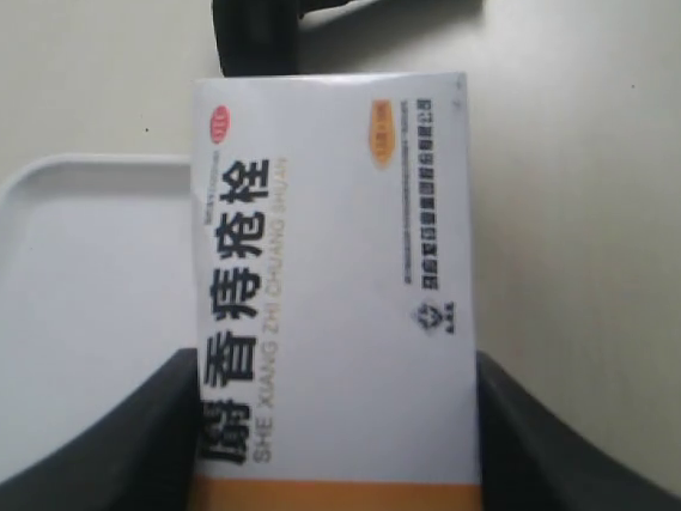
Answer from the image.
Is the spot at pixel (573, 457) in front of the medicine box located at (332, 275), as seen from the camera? yes
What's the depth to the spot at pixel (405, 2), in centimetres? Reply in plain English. Measured from the camera, the spot at pixel (405, 2) is 33.9 centimetres away.
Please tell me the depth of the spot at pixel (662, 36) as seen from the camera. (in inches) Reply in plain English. In this image, the depth of the spot at pixel (662, 36) is roughly 12.0 inches.
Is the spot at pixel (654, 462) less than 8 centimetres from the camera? no
